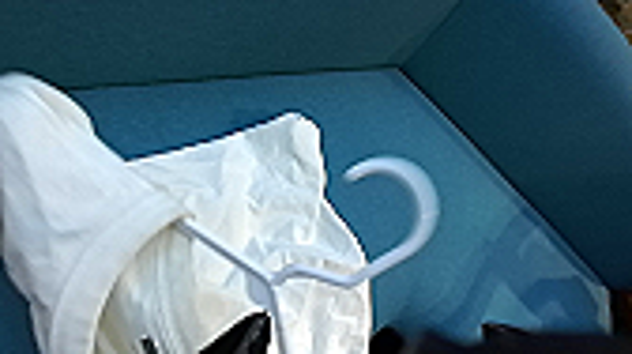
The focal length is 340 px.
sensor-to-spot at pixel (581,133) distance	738 millimetres
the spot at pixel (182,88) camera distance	507 millimetres
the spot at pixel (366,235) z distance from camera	576 millimetres
